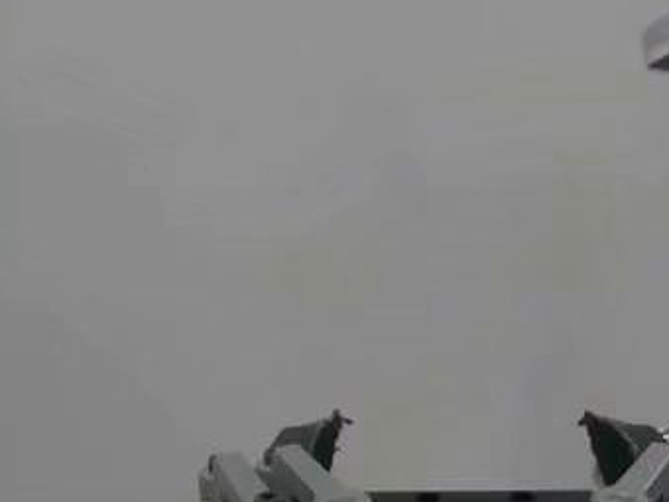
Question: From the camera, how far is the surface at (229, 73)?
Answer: 71.7 centimetres

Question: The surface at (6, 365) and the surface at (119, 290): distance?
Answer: 13.3 centimetres

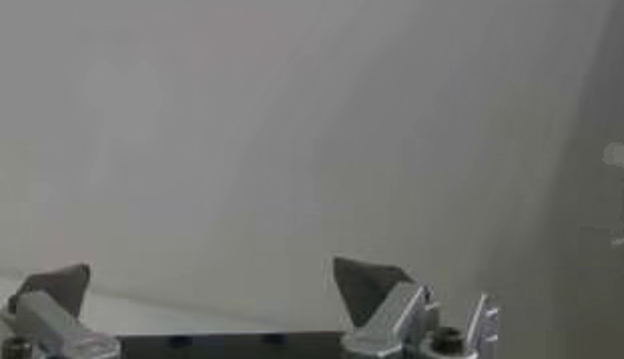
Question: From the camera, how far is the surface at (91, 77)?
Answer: 46.4 centimetres

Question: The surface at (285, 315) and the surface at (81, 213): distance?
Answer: 19.3 centimetres

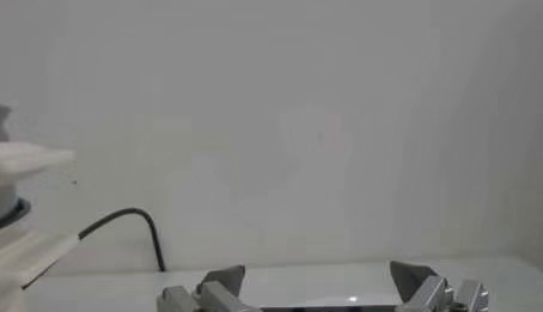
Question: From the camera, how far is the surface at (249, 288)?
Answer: 48.5 centimetres

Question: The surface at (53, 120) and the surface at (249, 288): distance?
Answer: 33.7 centimetres

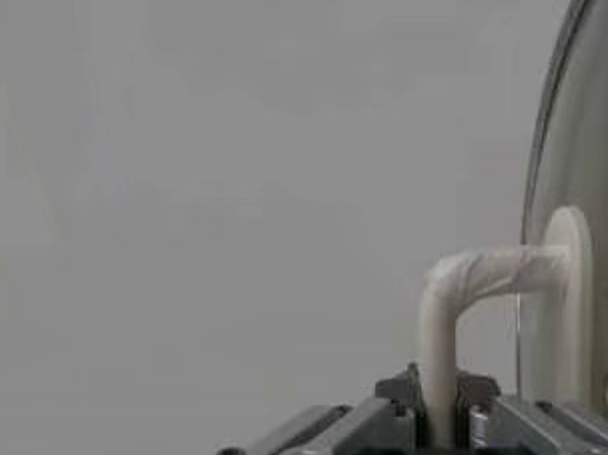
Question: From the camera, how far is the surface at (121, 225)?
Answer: 47.9 centimetres

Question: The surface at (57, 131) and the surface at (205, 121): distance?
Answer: 10.1 centimetres

